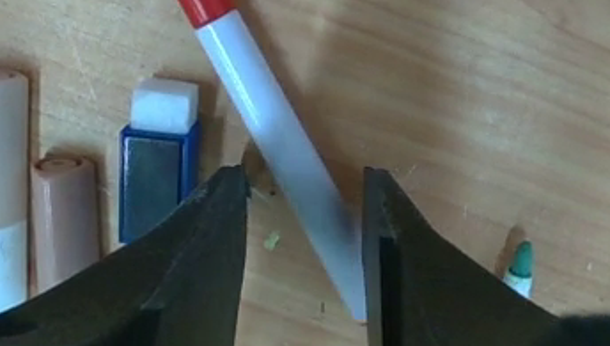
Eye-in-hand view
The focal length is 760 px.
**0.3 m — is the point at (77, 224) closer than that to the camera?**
Yes

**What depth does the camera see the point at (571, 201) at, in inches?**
6.0 in

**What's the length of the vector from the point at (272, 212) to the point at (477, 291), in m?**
0.076 m

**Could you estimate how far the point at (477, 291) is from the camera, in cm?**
8.7 cm

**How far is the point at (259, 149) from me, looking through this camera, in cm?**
15.0 cm

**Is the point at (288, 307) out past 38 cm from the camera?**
No

